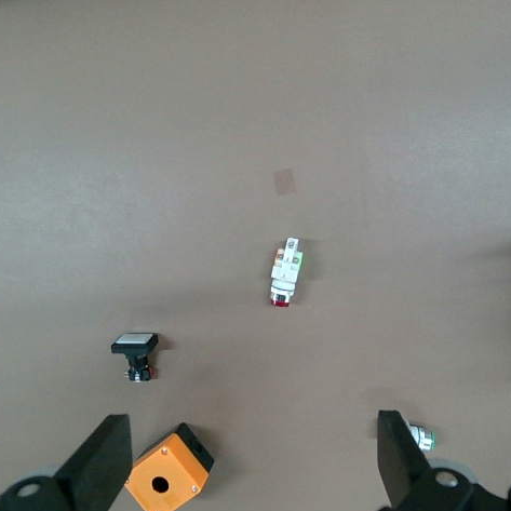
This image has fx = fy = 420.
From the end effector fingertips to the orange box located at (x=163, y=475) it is 416 mm.
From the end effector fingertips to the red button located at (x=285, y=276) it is 336 mm.
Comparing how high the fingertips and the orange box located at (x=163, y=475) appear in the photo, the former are higher.
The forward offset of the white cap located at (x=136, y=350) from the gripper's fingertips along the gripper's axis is 355 mm.
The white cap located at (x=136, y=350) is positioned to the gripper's left.
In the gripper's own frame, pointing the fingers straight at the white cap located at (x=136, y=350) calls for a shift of 175 mm to the left and 78 mm down.
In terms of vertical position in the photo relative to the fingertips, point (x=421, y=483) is further down.
